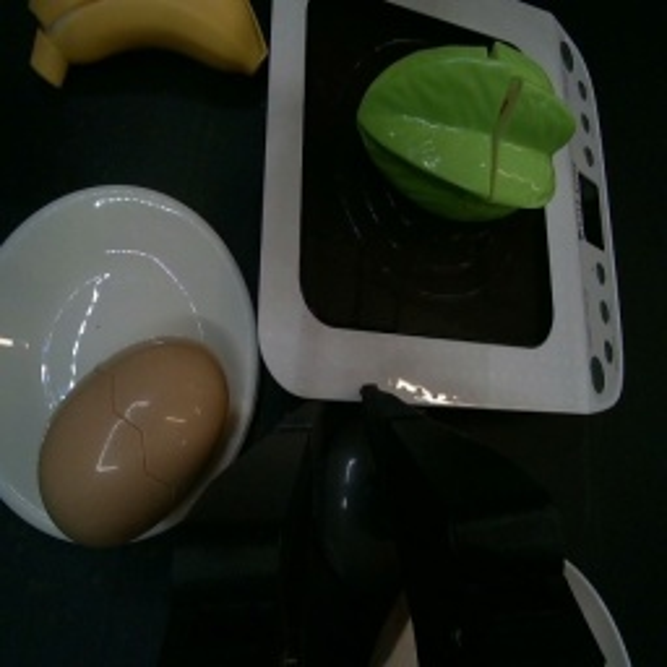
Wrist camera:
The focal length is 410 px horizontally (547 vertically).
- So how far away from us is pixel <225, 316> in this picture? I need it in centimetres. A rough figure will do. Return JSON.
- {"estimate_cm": 16}
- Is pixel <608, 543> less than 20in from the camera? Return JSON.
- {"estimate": true}
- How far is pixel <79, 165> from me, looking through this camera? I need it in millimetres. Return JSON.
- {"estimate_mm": 166}
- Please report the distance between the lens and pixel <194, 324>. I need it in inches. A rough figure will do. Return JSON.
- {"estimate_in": 6}
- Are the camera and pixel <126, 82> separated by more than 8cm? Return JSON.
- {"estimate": true}
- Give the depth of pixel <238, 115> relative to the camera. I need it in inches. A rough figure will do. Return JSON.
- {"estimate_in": 7}
